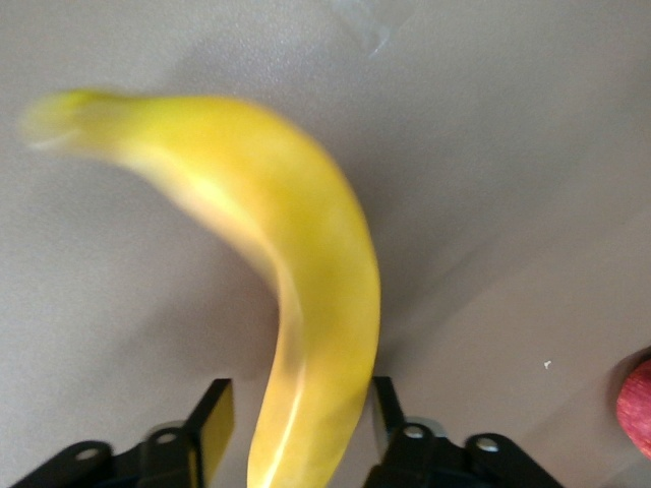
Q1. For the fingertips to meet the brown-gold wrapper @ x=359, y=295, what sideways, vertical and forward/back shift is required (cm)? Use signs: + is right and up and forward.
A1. Brown-gold wrapper not found.

